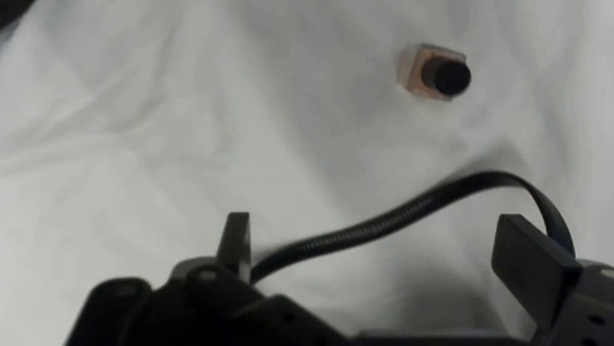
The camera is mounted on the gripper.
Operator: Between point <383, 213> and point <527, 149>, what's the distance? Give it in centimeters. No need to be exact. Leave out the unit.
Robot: 10
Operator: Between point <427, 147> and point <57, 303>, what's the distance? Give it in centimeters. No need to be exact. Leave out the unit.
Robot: 31
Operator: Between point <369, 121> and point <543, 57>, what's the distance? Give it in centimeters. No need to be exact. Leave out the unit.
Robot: 11
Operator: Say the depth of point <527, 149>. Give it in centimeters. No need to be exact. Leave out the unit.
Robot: 31
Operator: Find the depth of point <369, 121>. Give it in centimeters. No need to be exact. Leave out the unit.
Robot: 31
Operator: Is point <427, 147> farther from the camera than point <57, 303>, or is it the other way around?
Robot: point <57, 303>
